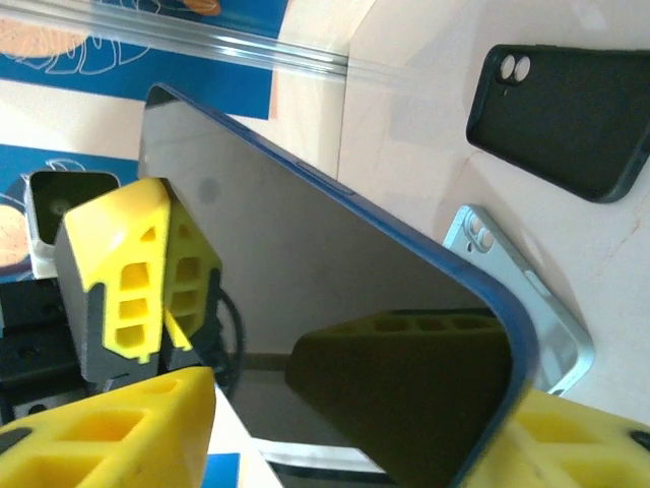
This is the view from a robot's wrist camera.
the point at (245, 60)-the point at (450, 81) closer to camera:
point at (450, 81)
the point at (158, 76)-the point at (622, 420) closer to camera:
point at (622, 420)
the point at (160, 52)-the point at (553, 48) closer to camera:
point at (553, 48)
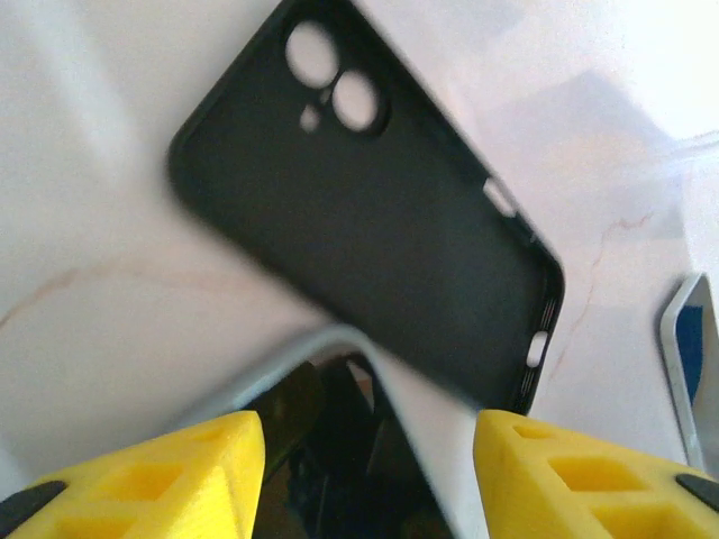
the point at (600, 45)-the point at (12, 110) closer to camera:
point at (12, 110)
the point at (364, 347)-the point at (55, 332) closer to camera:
point at (55, 332)
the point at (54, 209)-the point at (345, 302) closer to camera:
point at (54, 209)
